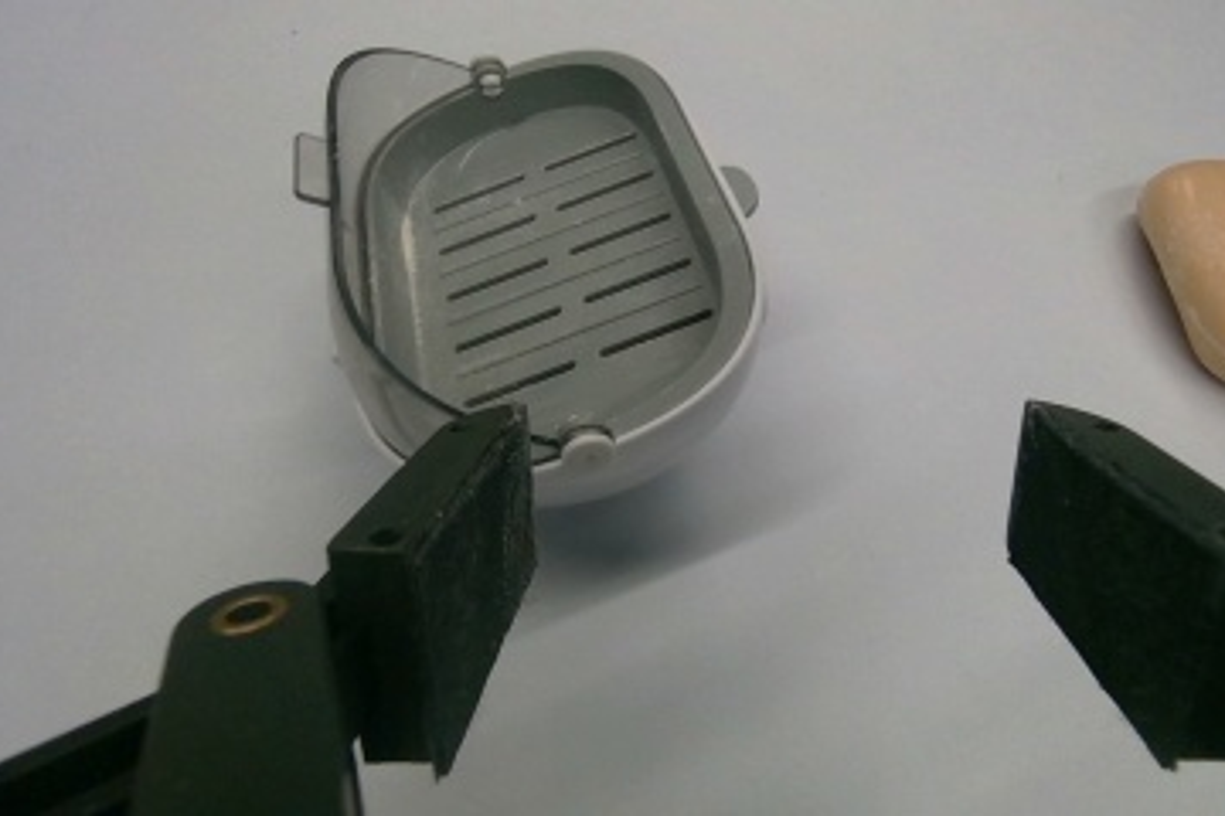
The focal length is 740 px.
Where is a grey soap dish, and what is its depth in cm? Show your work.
Location: (546, 280)
Edge pixels: (335, 277), (753, 277)
Size in the image = 753 - 335 = 418 px
Physical size ~ 9.2 cm
Distance = focal length * physical size / size in the image = 740 * 9.2 / 418 = 16.3 cm
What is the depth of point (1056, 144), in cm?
27.5
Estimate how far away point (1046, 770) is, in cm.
15.0
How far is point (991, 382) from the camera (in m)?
0.208
